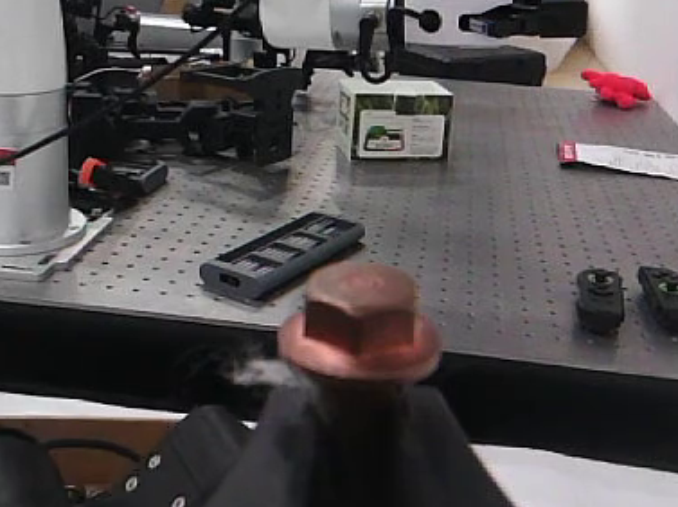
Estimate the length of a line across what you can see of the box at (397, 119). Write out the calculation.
True size: about 15.7 cm
Endpoints: (339, 119), (450, 119)
Size in pixels = 450 - 339 = 111 px
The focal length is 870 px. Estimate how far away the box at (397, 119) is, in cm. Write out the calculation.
Depth = focal length * true size / size in pixels = 870 * 15.7 / 111 = 123.1 cm
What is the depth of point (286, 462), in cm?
8.7
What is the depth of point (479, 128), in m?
1.429
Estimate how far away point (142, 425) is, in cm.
60.2
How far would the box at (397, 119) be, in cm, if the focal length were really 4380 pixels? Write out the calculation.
Depth = focal length * true size / size in pixels = 4380 * 15.7 / 111 = 619.5 cm
